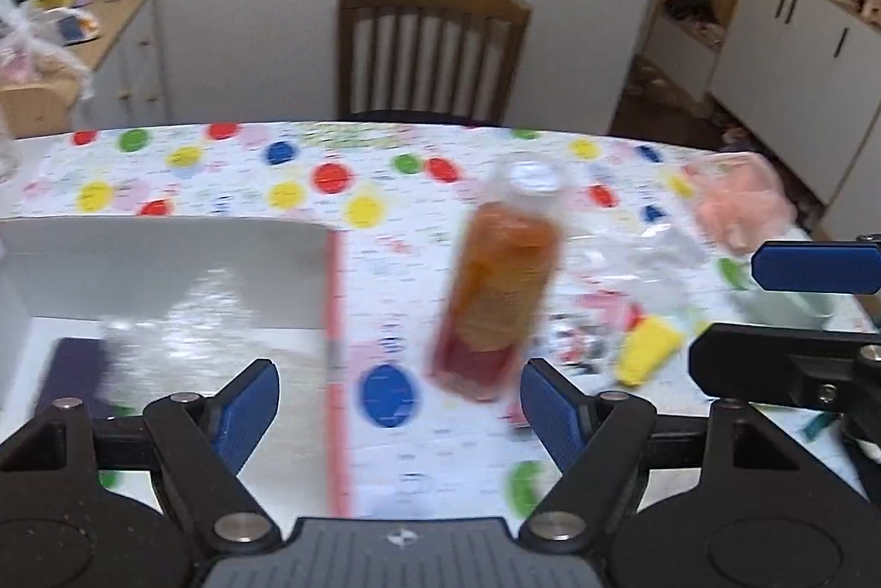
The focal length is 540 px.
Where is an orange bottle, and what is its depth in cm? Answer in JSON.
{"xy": [499, 287], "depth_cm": 30.6}
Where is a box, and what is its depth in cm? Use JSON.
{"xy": [156, 237], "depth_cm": 34.3}
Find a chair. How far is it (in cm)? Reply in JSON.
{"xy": [431, 51], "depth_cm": 124.7}
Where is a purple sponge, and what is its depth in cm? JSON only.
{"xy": [74, 380], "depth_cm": 31.4}
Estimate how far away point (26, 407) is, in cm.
32.0
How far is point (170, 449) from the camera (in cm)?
7.6
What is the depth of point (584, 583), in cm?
4.5
